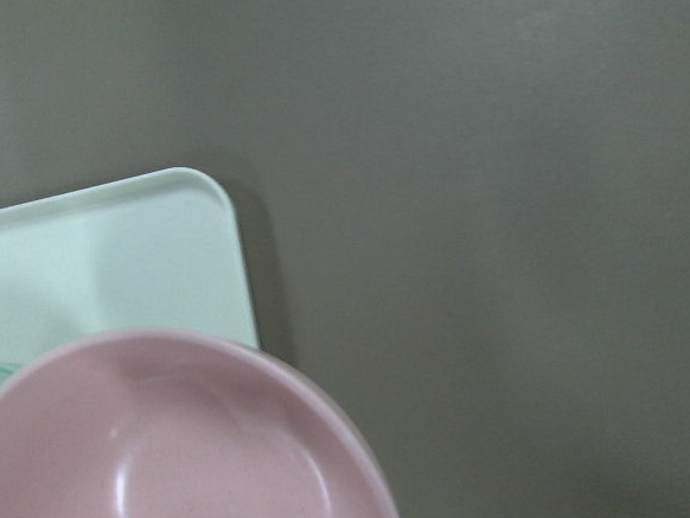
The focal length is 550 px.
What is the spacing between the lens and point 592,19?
272mm

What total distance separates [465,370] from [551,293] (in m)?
0.059

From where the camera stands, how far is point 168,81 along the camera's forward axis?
12.75 inches

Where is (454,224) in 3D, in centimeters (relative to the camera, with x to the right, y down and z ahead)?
(5.7, -1.8, 28.3)

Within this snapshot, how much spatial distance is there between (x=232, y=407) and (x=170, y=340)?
0.034 m

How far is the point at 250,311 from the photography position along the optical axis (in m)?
0.313

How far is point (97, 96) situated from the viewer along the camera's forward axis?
0.333 meters

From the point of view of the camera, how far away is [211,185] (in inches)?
12.40

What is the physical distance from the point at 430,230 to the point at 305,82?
0.359 feet

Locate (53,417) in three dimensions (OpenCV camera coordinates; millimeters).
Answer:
(-100, 54, 188)

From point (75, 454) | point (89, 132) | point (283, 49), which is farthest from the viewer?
point (89, 132)

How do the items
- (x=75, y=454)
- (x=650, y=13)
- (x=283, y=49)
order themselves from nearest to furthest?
(x=75, y=454), (x=650, y=13), (x=283, y=49)

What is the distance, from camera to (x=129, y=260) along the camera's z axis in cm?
33.0

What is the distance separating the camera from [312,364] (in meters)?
0.302

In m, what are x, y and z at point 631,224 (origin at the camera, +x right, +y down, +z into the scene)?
(0.141, -0.017, 0.268)

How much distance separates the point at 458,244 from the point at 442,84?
0.085 meters

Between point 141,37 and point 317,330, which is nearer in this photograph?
point 317,330

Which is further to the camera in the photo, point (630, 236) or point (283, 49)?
point (283, 49)

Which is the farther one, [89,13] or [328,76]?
[89,13]

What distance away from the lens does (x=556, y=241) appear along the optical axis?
27.5 centimetres

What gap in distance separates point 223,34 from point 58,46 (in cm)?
10.9

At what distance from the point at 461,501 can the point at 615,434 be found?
85 millimetres

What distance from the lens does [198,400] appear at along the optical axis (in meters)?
0.195
